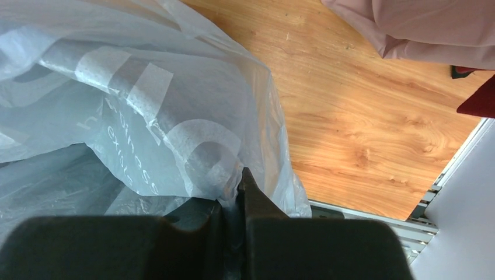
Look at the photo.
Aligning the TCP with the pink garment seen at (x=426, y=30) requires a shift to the right.
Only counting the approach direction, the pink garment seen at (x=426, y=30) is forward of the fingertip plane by 146 millimeters.
